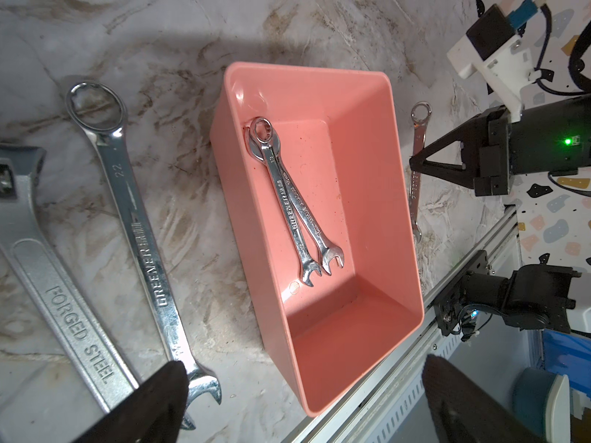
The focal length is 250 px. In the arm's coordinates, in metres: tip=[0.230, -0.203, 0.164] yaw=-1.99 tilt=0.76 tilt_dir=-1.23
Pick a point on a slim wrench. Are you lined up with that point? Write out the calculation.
Slim wrench: pixel (420, 115)
Going straight down, the gripper lands at: (207, 294)
Gap right in the image ≈ 0.318 m
Gap up in the image ≈ 0.227 m
Image right, in the arm's axes = (cos(yaw), sin(yaw)) = (cos(-1.99), sin(-1.99)) = (-0.407, -0.913)
Image up, in the arm's axes = (-sin(yaw), cos(yaw)) = (0.913, -0.407)
Move = gap right · image right + gap up · image up = 0.318 · (-0.407, -0.913) + 0.227 · (0.913, -0.407) = (0.078, -0.383) m
Target = tip + move = (0.230, -0.203) + (0.078, -0.383) = (0.308, -0.586) m
Length of the move = √(0.078² + (-0.383)²) = 0.391 m
Lined up (within 0.02 m)? 0.391 ≥ 0.02, so no
